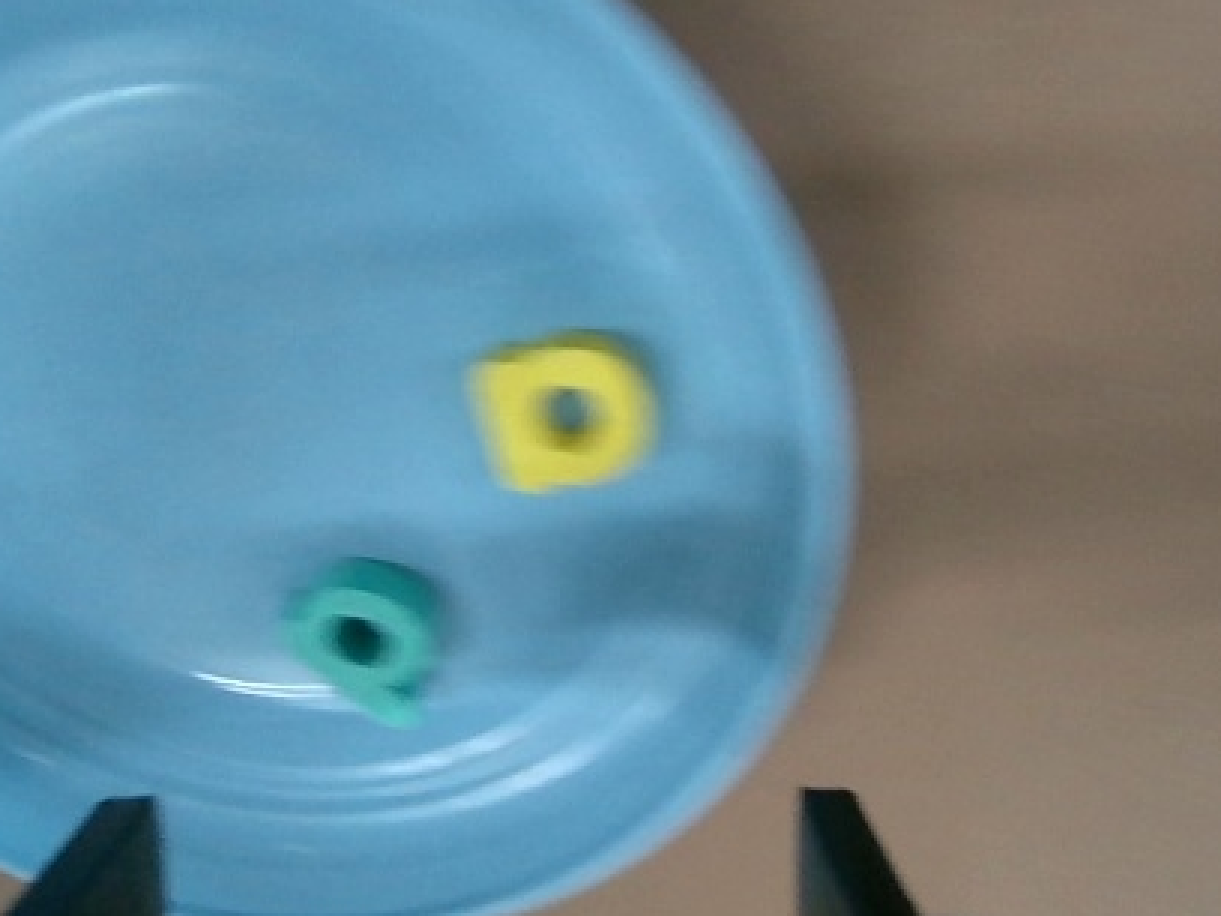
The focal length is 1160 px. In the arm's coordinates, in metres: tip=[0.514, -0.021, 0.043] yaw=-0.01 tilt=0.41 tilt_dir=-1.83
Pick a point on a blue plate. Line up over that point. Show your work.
Blue plate: at (151, 229)
Where the gripper would land: (523, 625)
Offset right in the picture: about -0.055 m
Offset up in the picture: about 0.071 m
Picture right, in the arm's axes = (cos(yaw), sin(yaw)) = (cos(-0.01), sin(-0.01)) = (1.000, -0.010)
Picture up, in the arm's axes = (-sin(yaw), cos(yaw)) = (0.010, 1.000)
Move = offset right * picture right + offset up * picture up = -0.055 * (1.000, -0.010) + 0.071 * (0.010, 1.000) = (-0.054, 0.072) m
Target = tip + move = (0.514, -0.021) + (-0.054, 0.072) = (0.460, 0.051) m
Length of the move = sqrt((-0.054)^2 + 0.072^2) = 0.090 m
Lined up to begin with (within 0.02 m)? 0.090 >= 0.02, so no
